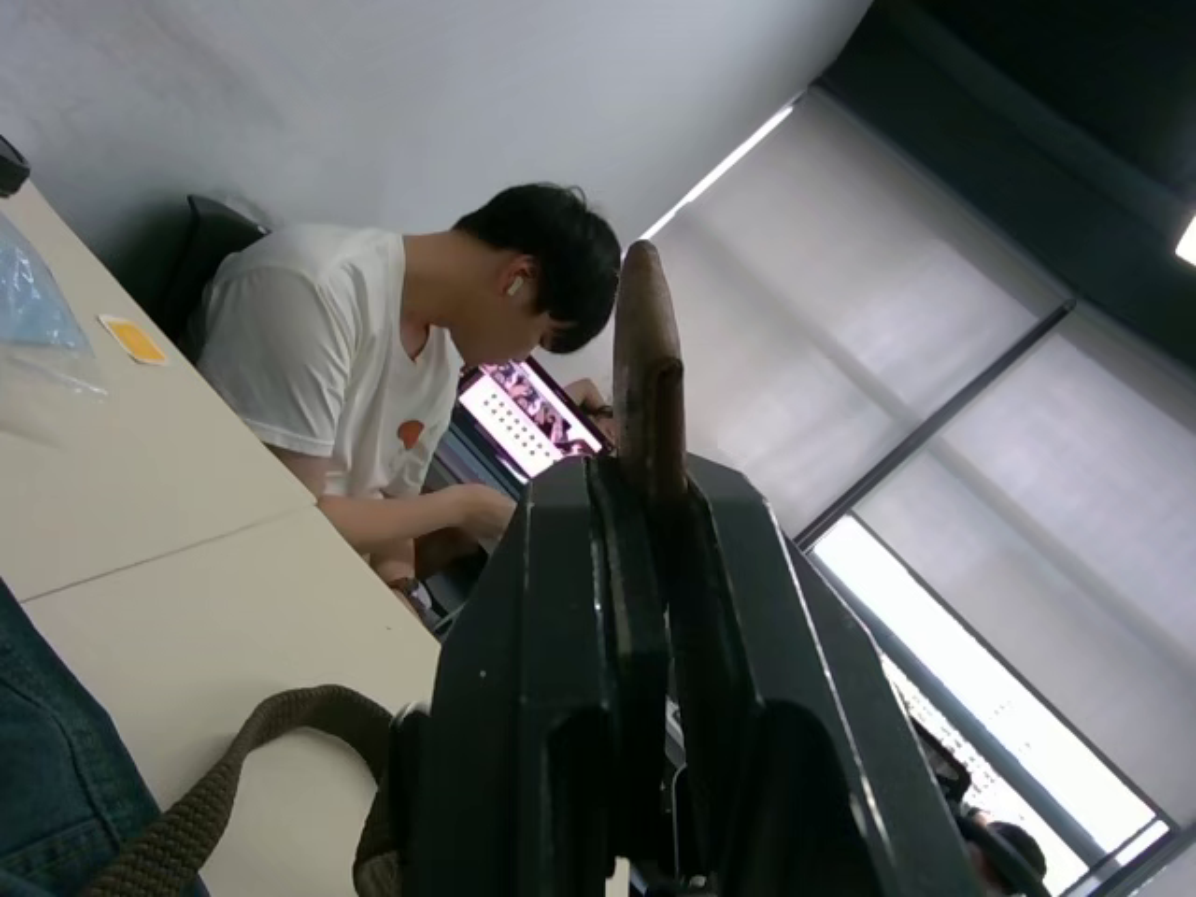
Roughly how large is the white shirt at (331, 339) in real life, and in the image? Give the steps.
Real size ≈ 25.4 cm
Edges: (322, 456), (340, 229)
Size in pixels = √((340 - 322)² + (456 - 229)²) = 228 px
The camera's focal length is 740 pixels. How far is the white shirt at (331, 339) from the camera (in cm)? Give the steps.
Depth = focal length · real size / size in pixels = 740 · 25.4 / 228 = 82.4 cm
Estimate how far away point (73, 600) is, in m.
0.32
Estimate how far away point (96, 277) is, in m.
0.57
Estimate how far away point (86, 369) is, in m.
0.46
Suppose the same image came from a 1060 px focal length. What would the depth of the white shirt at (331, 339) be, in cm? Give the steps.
Depth = focal length · real size / size in pixels = 1060 · 25.4 / 228 = 118.1 cm
